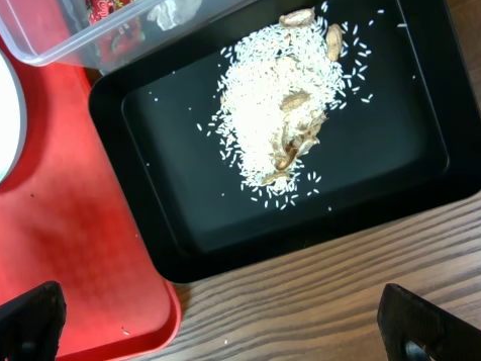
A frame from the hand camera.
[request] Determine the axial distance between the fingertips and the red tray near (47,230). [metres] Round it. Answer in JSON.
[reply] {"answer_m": 0.21}
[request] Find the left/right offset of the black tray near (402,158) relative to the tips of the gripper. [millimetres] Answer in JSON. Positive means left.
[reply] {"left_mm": -148}
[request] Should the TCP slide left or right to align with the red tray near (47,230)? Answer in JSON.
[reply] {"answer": "left"}
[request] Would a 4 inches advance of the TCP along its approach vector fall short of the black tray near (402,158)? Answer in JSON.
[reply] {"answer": true}
